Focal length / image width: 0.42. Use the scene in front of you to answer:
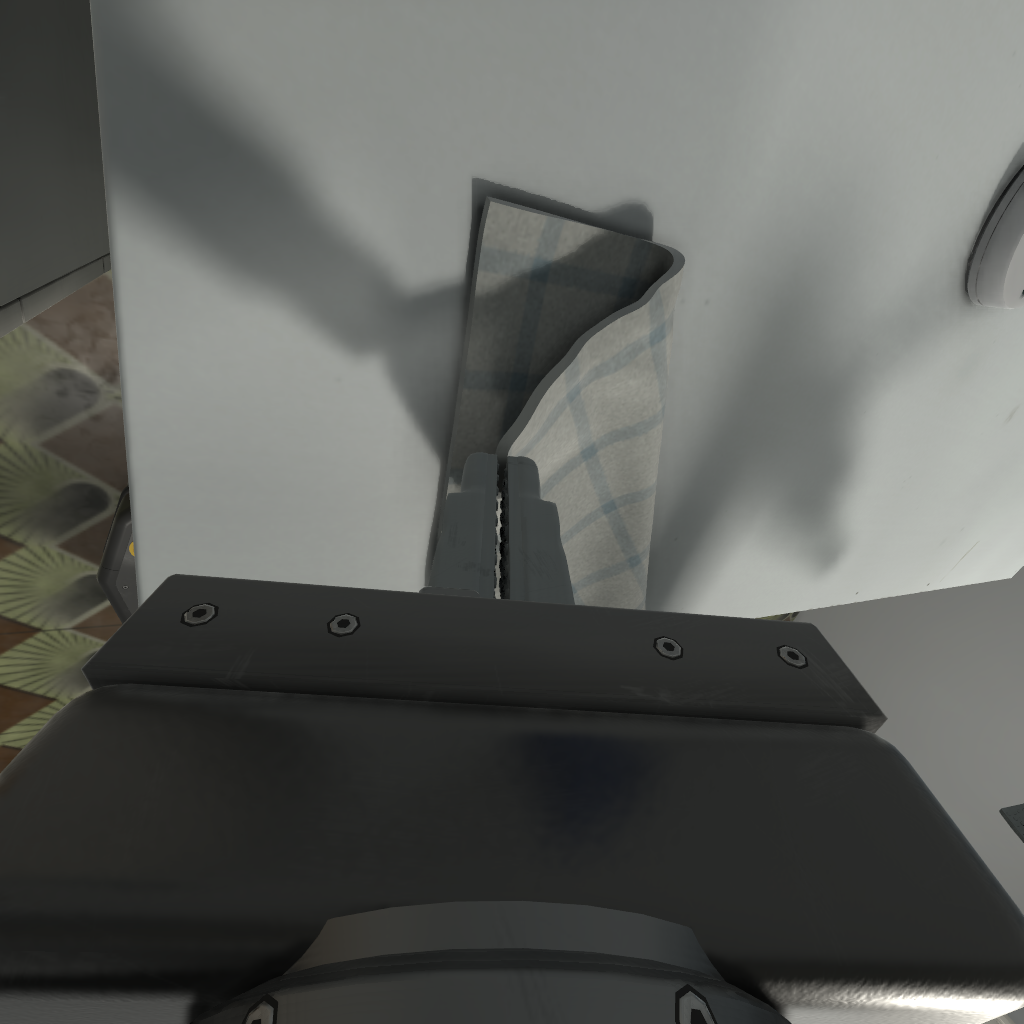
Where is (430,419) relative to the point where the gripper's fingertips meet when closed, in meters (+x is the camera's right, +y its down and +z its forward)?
(-0.030, -0.028, 0.031)

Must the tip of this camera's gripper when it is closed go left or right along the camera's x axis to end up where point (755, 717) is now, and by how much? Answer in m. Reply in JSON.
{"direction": "right", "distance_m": 0.039}

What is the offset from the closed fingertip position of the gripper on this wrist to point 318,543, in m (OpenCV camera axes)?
(-0.080, 0.025, 0.039)

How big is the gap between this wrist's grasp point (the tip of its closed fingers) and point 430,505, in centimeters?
6.4

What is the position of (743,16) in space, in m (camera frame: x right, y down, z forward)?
(0.083, -0.177, 0.165)

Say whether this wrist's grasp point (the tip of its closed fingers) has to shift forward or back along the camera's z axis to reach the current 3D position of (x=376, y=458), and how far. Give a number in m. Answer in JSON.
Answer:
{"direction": "forward", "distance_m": 0.029}

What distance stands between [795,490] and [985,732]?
10.230 feet

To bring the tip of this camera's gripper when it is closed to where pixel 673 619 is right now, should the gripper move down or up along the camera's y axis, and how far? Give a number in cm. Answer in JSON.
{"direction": "down", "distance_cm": 3.0}

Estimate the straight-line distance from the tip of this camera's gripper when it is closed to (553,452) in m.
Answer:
0.047

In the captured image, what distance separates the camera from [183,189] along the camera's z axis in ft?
0.415

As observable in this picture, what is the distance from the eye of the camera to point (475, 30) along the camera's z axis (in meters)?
0.135

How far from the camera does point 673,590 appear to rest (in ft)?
1.173

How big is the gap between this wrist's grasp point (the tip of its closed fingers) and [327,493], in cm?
7.8

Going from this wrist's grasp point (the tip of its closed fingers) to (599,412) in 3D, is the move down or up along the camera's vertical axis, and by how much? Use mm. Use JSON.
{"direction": "up", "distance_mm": 34}

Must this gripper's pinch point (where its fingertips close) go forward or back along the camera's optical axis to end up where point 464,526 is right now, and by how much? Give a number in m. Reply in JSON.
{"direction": "back", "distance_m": 0.046}

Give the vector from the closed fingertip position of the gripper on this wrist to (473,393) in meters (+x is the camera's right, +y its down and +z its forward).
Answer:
(-0.012, -0.038, 0.027)

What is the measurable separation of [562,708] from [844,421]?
372 millimetres

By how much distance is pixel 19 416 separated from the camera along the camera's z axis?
0.842m

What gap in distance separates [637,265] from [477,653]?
7.27 inches

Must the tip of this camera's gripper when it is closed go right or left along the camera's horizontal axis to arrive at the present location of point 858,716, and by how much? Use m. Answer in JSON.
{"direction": "right", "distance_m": 0.054}
